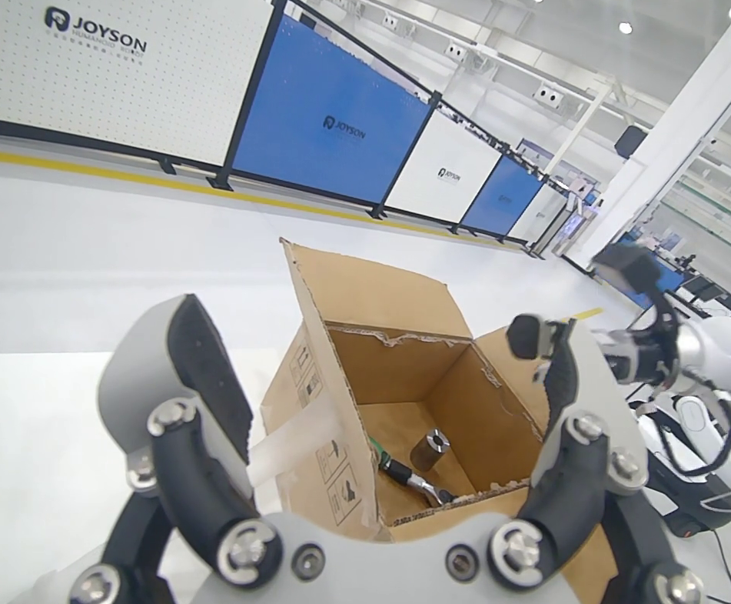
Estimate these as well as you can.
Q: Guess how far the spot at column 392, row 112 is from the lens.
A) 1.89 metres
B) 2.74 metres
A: B
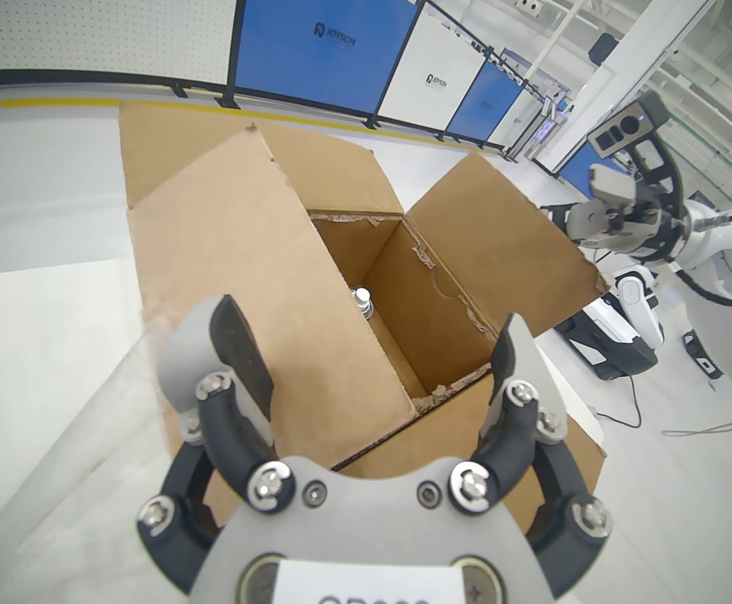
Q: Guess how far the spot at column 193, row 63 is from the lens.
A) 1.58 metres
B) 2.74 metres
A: A
